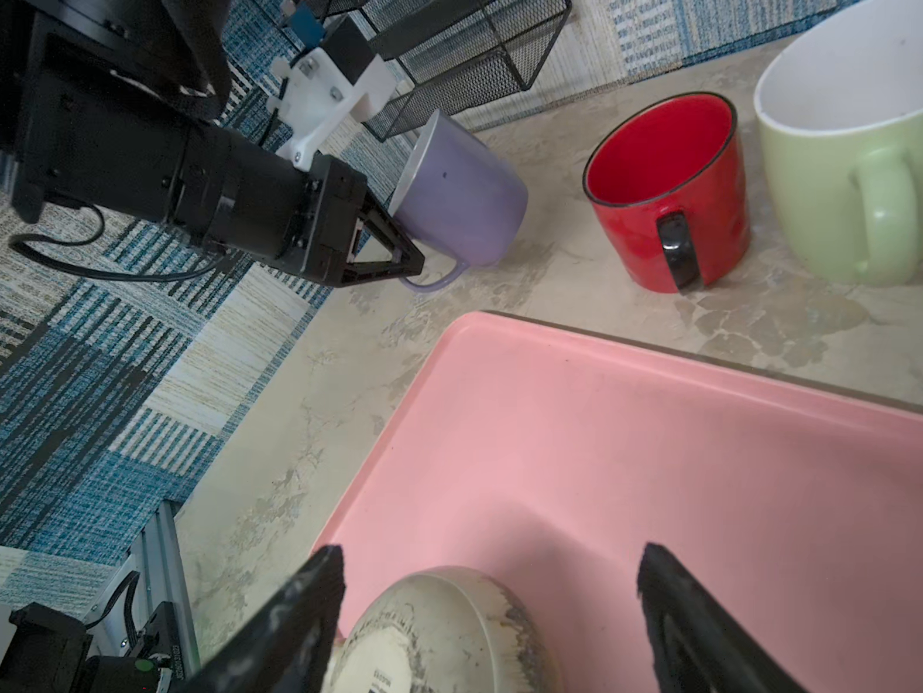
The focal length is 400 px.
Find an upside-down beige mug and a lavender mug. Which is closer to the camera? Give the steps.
Upside-down beige mug: pixel (441, 639), depth ~ 15.7 cm
Lavender mug: pixel (466, 195), depth ~ 27.9 cm
Depths: 15.7 < 27.9
Answer: upside-down beige mug
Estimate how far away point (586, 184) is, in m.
0.255
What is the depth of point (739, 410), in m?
0.215
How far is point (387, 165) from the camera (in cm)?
77.0
